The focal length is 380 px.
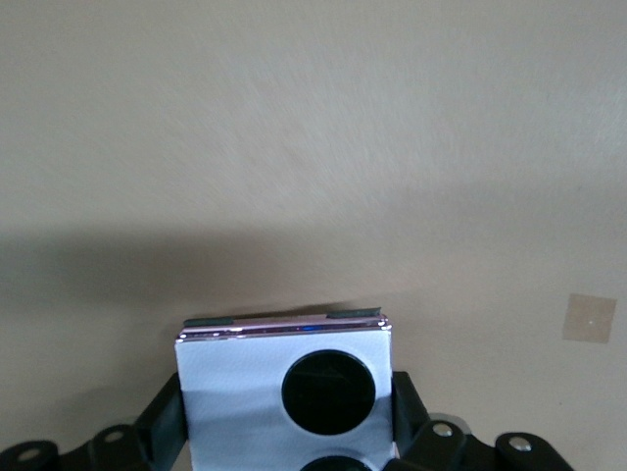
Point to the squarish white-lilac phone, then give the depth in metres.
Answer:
(234, 402), 0.130 metres

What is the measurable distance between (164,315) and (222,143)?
7.2 cm

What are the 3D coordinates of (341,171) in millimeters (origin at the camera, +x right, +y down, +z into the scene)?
(10, -29, 160)

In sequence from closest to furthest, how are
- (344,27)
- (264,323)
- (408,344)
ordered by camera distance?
(264,323), (344,27), (408,344)

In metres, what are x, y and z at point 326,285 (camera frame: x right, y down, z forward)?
(0.004, 0.019, 0.164)

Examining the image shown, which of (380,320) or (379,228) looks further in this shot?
(379,228)

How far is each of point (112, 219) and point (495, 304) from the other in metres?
0.173

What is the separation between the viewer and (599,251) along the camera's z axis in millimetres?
192

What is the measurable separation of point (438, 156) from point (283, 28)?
8.4 centimetres

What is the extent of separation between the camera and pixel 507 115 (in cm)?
17.4

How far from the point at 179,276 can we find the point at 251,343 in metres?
0.046

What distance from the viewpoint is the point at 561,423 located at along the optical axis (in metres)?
0.197

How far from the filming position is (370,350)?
0.129 metres

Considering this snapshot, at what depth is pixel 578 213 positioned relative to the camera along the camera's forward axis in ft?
0.613

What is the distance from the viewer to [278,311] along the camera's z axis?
0.161 metres

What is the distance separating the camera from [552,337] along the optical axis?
19.1 cm

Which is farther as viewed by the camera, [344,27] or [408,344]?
[408,344]

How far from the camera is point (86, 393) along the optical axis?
0.486 feet
